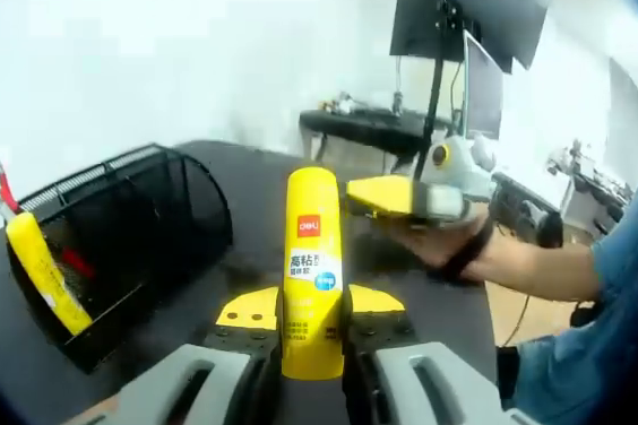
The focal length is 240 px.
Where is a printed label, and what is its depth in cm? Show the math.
Pixel: (312, 272)
Endpoints: (288, 266), (341, 273)
Size in the image = sqrt((341 - 288)^2 + (273 - 266)^2) = 53 px
Physical size: about 2.6 cm
Depth = focal length * physical size / size in the image = 240 * 2.6 / 53 = 11.8 cm
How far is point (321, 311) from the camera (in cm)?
9.8
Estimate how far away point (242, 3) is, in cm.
63.0
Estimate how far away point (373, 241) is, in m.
0.296
